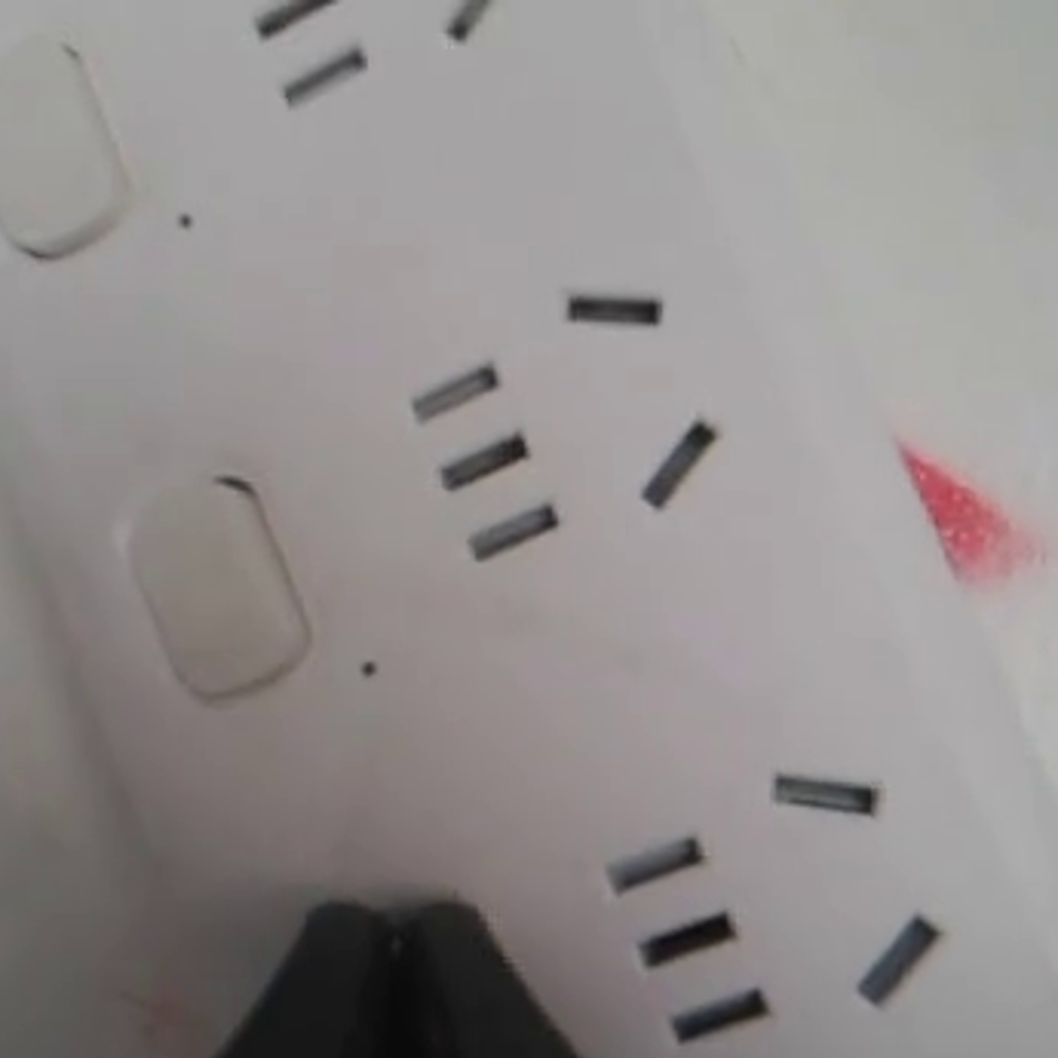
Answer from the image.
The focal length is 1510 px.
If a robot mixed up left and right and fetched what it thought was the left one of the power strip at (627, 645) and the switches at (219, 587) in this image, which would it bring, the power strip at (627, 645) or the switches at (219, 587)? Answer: the power strip
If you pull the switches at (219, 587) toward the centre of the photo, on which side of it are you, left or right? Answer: right
